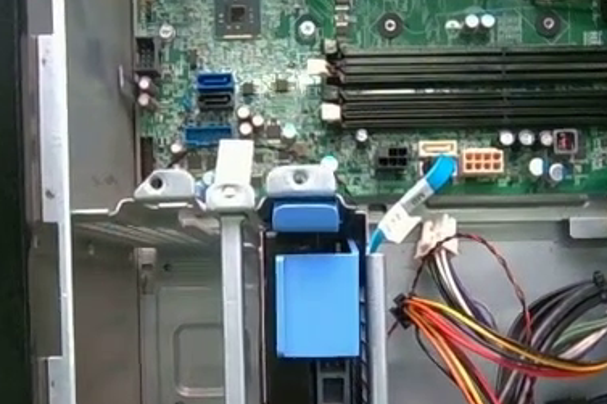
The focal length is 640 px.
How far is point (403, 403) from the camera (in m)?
0.315
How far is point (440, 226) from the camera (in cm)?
30.1
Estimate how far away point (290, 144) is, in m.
0.298
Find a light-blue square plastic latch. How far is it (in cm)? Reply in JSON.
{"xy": [316, 285], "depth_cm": 16.1}
